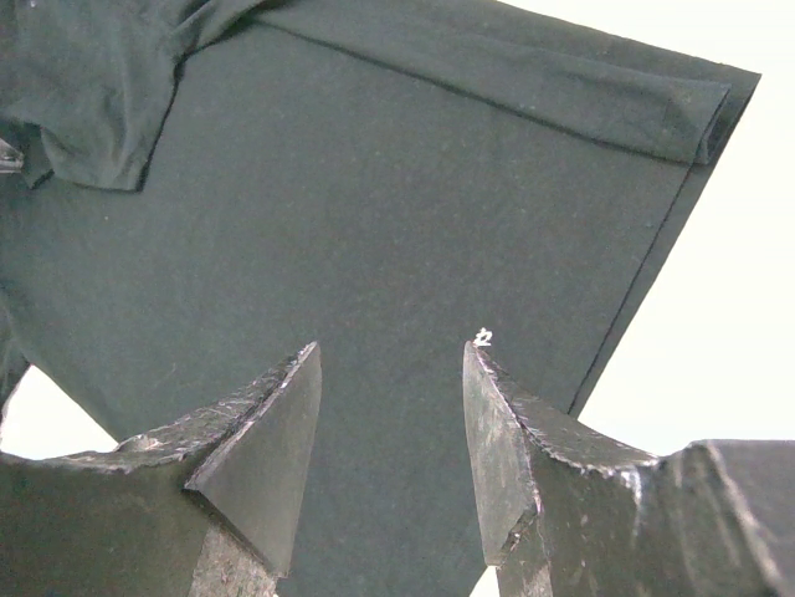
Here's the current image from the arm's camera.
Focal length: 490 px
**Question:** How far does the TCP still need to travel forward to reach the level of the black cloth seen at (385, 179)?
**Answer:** 7.8 inches

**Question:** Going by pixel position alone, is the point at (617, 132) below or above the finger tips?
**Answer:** above

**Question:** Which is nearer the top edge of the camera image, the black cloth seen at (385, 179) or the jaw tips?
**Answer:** the black cloth seen at (385, 179)

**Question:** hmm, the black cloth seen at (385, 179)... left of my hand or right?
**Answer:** left

